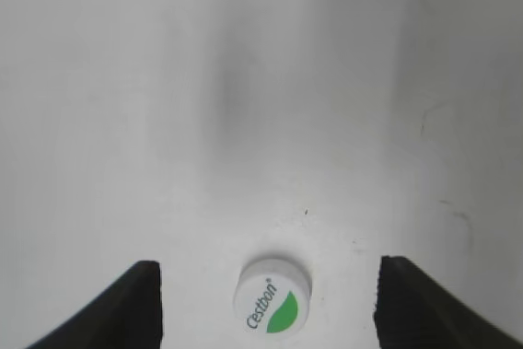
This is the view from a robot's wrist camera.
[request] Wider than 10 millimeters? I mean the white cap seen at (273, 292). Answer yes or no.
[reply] yes
